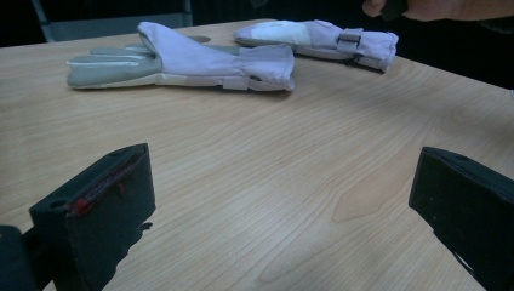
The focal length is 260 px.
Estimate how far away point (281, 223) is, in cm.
15.6
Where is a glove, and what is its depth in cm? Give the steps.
Position in the image: (172, 61)
Endpoints: (91, 54), (292, 57)
Apparent size = sqrt((292 - 91)^2 + (57 - 54)^2) = 201 px
Actual size ≈ 23.2 cm
Distance = focal length * actual size / apparent size = 260 * 23.2 / 201 = 30.0 cm
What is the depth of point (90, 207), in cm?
6.0
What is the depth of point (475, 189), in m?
0.064
